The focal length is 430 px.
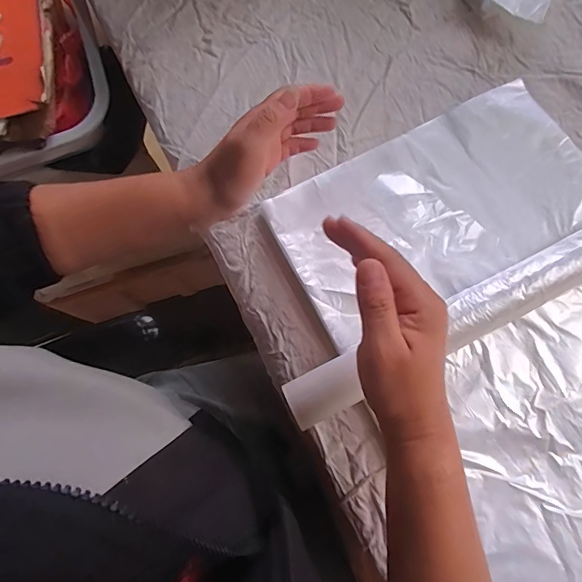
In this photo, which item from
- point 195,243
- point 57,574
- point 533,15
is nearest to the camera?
point 57,574

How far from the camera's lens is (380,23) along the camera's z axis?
485 mm

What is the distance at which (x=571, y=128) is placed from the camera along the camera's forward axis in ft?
1.443

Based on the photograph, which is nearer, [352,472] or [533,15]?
[352,472]

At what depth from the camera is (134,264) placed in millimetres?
815

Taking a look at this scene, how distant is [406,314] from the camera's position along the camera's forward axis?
24.2cm

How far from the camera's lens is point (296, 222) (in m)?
0.414

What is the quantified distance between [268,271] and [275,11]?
31.3 cm

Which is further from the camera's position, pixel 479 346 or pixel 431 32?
pixel 431 32

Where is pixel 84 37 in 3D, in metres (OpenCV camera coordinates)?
(-0.280, -0.348, 0.612)

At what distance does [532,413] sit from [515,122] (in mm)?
285

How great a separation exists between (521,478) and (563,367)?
0.101m

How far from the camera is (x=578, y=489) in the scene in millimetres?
342

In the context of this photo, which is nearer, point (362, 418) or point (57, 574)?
point (57, 574)

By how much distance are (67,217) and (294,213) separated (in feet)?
0.634

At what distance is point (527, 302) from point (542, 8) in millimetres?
337

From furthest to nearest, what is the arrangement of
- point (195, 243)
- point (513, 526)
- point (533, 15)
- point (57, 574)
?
point (195, 243)
point (533, 15)
point (513, 526)
point (57, 574)

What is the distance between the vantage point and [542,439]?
353 mm

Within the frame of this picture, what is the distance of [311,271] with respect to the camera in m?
0.399

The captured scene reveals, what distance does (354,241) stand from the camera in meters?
0.254

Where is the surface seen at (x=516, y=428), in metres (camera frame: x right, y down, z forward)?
(0.192, 0.116, 0.356)

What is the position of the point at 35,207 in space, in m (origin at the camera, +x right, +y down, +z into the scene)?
(-0.172, -0.057, 0.307)

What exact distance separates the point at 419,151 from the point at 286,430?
1.016ft
